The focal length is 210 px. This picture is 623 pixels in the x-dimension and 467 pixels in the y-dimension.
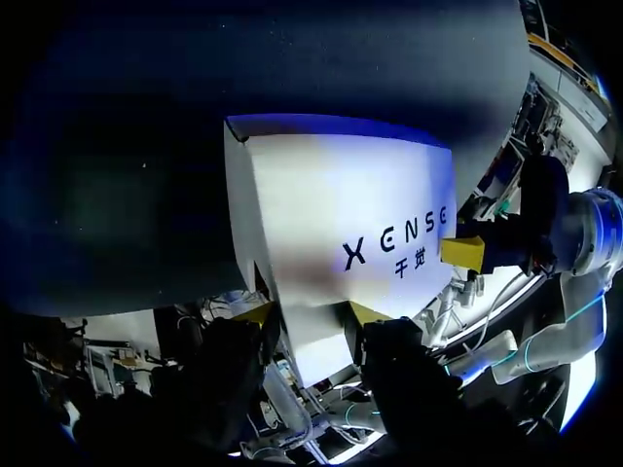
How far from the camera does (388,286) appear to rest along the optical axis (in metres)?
0.134

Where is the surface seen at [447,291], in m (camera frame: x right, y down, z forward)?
(0.948, 0.444, 1.183)

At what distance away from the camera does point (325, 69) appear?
10.2 cm

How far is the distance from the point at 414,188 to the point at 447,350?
608.8cm

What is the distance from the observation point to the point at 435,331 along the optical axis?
1.121 m

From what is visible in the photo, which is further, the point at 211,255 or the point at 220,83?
the point at 211,255

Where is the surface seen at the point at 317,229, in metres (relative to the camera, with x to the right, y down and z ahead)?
(0.002, 0.000, 0.097)

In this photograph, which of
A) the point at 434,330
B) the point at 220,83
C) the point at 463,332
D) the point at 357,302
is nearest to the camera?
the point at 220,83

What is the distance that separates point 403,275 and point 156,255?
0.203 metres

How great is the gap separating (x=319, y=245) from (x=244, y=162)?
0.052 meters

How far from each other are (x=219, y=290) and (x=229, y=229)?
0.338 feet

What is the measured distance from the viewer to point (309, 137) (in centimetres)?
8.7

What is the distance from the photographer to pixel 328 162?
9.4 centimetres

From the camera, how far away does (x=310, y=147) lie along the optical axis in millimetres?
88

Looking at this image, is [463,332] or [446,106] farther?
[463,332]

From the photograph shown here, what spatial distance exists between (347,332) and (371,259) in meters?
0.047

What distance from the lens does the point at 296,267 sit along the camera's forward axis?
0.095 metres

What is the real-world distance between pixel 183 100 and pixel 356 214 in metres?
0.115

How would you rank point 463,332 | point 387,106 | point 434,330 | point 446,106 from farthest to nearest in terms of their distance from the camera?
point 463,332 > point 434,330 > point 446,106 > point 387,106

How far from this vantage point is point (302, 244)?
94 millimetres

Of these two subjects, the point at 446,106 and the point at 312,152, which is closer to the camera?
the point at 312,152

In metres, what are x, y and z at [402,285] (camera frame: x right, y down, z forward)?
(0.069, 0.044, 0.143)

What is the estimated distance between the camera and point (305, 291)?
0.101 m
